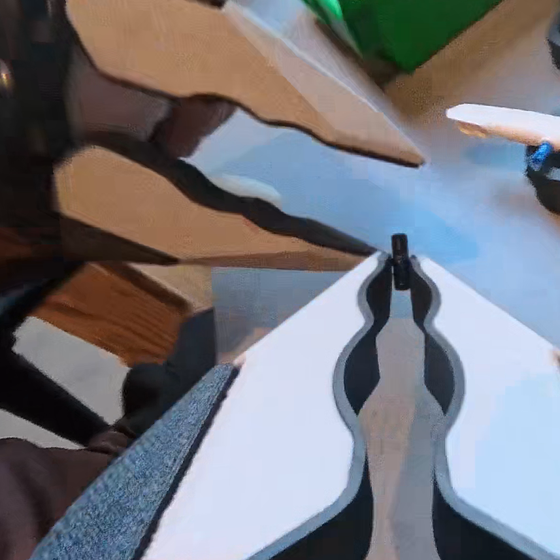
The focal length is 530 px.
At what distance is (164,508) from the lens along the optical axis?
7.4 cm

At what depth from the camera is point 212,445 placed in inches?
3.24

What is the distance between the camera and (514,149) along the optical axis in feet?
0.76

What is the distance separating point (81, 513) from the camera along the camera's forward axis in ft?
0.25

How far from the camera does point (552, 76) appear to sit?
23.9 centimetres

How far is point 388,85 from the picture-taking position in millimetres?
319
